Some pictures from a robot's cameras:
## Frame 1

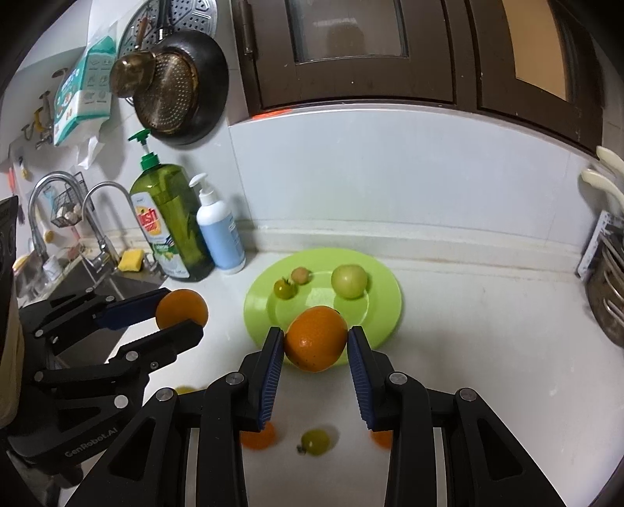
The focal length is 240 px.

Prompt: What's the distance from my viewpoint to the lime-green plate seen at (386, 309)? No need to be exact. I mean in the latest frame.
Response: 12 in

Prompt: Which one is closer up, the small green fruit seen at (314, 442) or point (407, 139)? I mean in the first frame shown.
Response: The small green fruit seen at (314, 442)

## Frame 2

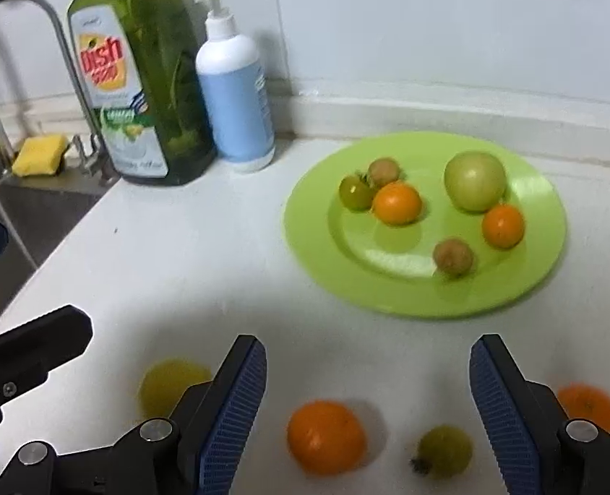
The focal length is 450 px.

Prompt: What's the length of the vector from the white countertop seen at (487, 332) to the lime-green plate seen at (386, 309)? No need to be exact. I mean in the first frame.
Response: 6 in

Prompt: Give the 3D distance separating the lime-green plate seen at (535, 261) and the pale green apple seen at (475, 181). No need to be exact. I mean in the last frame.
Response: 3 in

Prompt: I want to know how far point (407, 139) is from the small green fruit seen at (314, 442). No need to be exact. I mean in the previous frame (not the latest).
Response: 15 in

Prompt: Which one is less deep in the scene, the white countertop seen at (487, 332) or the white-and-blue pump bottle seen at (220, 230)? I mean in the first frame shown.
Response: The white countertop

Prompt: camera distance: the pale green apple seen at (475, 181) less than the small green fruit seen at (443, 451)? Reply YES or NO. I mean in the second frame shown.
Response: NO

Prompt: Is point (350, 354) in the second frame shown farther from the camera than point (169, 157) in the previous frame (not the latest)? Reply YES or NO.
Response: NO

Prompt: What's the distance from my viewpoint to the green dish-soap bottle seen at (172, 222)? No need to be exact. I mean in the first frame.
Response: 13 in

